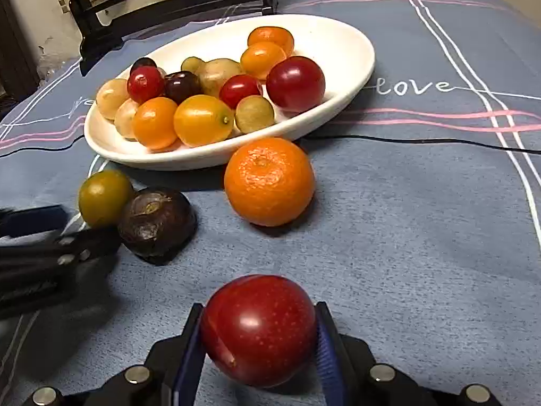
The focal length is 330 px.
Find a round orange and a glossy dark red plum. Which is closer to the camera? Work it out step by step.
Round orange: pixel (270, 180), depth ≈ 15.1 cm
Glossy dark red plum: pixel (258, 322), depth ≈ 9.2 cm
Depths: 9.2 < 15.1
Closer: glossy dark red plum
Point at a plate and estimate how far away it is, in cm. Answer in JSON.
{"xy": [340, 49], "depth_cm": 25.6}
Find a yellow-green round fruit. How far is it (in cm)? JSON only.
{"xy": [104, 193], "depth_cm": 18.1}
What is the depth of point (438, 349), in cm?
11.4
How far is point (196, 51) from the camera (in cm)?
32.9
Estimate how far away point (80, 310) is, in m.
0.166
